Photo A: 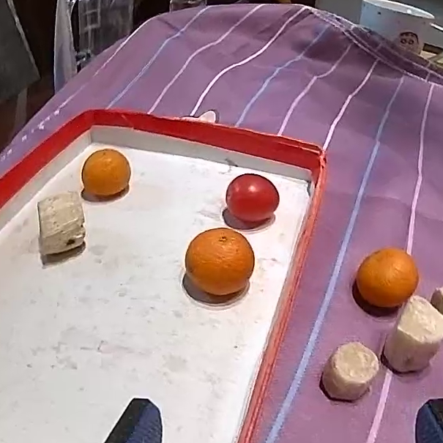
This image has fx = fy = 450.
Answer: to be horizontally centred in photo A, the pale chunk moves left.
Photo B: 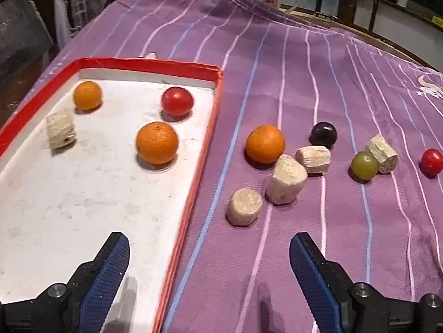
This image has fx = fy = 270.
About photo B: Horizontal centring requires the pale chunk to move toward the right.
